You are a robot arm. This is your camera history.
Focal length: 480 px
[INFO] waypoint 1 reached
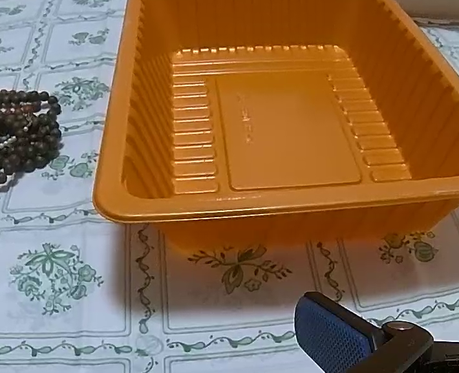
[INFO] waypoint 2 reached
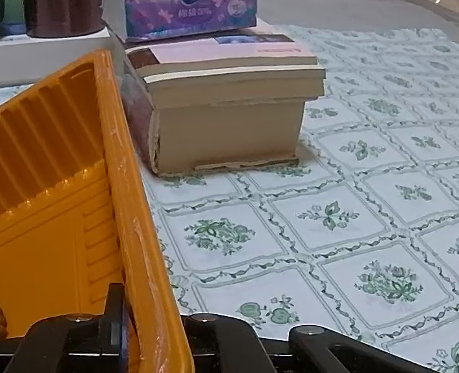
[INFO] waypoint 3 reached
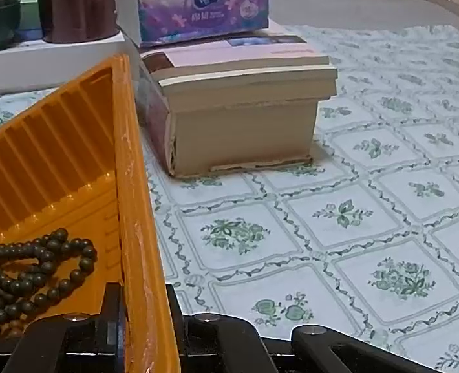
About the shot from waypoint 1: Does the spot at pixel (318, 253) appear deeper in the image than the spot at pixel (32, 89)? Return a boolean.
False
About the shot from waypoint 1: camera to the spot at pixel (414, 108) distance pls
The spot at pixel (414, 108) appears at a camera distance of 299 millimeters.
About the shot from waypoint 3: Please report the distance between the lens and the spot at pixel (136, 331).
The spot at pixel (136, 331) is at a depth of 100 millimeters.
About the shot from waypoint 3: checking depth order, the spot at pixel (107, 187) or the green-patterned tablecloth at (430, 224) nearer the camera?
Between the spot at pixel (107, 187) and the green-patterned tablecloth at (430, 224), the one closer to the camera is the spot at pixel (107, 187).
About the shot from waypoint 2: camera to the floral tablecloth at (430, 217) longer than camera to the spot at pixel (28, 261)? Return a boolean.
True
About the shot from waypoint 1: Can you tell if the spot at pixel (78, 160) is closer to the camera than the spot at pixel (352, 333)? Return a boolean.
False
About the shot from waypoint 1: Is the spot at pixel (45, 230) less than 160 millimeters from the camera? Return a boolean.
False
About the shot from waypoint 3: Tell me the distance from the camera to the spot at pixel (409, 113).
The depth at the spot at pixel (409, 113) is 586 millimeters.
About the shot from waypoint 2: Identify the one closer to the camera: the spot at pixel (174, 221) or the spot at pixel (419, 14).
Weighing the spot at pixel (174, 221) against the spot at pixel (419, 14) for camera distance, the nearer is the spot at pixel (174, 221).
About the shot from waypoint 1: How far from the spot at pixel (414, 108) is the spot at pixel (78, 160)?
Measured point to point, the spot at pixel (78, 160) and the spot at pixel (414, 108) are 223 millimeters apart.
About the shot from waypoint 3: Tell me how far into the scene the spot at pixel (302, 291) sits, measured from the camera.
The camera is separated from the spot at pixel (302, 291) by 323 millimeters.
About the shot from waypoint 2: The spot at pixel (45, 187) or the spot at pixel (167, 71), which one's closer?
Between the spot at pixel (167, 71) and the spot at pixel (45, 187), the one more in the foreground is the spot at pixel (45, 187).
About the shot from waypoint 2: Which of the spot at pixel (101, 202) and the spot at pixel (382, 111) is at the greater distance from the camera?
For the spot at pixel (101, 202) versus the spot at pixel (382, 111), the deeper object is the spot at pixel (382, 111).
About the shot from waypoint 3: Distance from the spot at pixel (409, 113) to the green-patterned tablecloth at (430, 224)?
The real-world distance between the green-patterned tablecloth at (430, 224) and the spot at pixel (409, 113) is approximately 233 millimeters.
